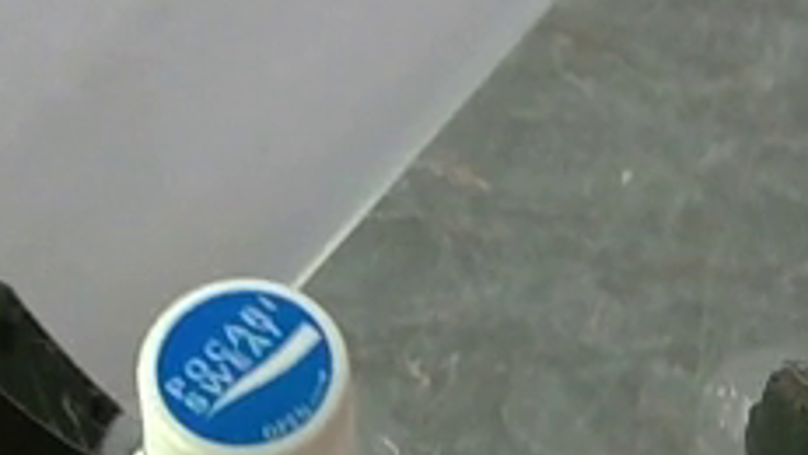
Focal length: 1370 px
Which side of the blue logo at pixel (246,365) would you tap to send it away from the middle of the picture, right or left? right
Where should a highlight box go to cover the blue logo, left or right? left
